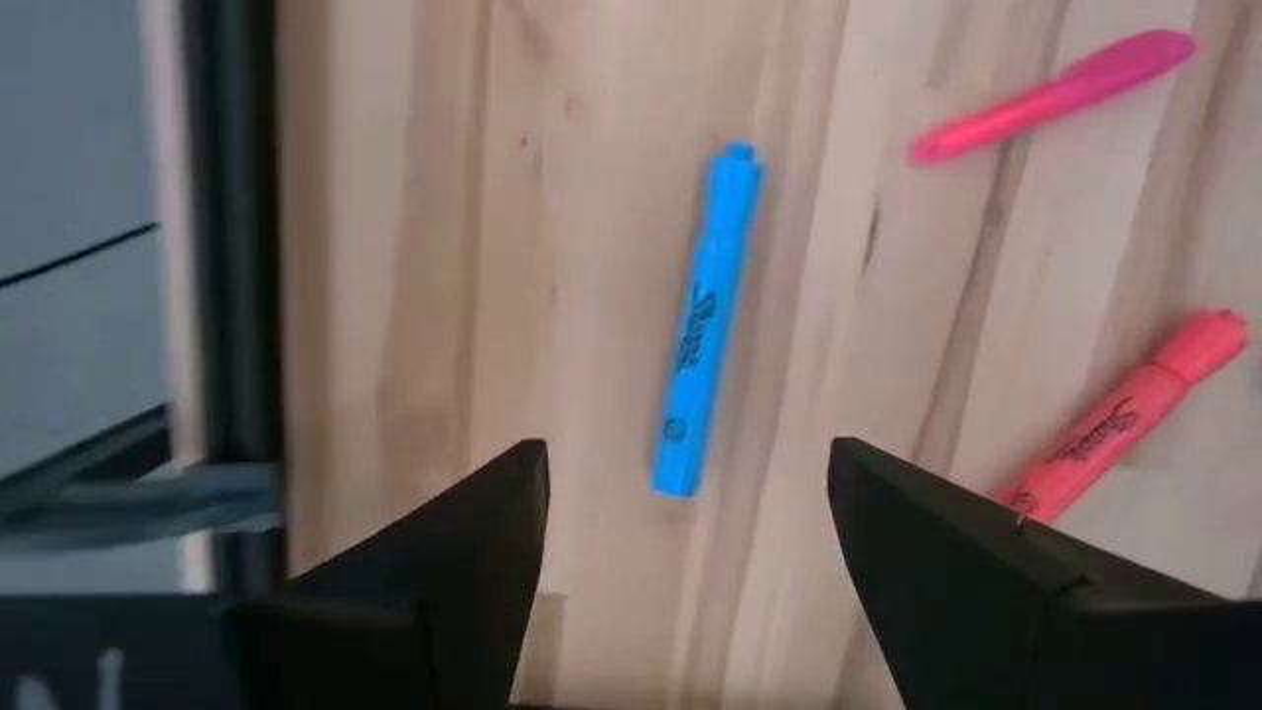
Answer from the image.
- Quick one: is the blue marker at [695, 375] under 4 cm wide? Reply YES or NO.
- YES.
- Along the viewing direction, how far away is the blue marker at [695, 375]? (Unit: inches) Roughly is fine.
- 8 in.
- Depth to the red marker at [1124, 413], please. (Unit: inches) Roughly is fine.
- 9 in.
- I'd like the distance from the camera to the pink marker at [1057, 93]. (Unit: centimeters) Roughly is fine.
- 21 cm.
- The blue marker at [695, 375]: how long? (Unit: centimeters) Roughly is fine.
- 12 cm.
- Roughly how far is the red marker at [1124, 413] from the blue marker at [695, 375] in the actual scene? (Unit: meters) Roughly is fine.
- 0.16 m.
